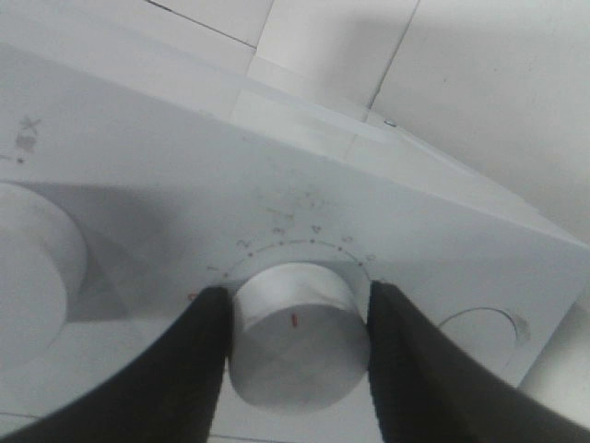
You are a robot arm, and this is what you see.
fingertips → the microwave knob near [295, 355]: 1.0cm
